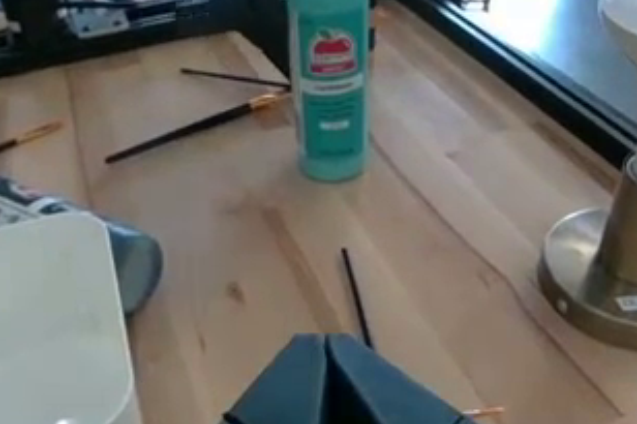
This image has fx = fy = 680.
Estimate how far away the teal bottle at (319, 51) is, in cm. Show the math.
Actual size ≈ 4.7 cm
Edge pixels: (290, 51), (367, 51)
Apparent size = 367 - 290 = 77 px
Depth = focal length * actual size / apparent size = 680 * 4.7 / 77 = 41.5 cm
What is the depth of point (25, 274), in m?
0.341
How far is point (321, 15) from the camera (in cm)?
39.5
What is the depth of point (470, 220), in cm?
43.1
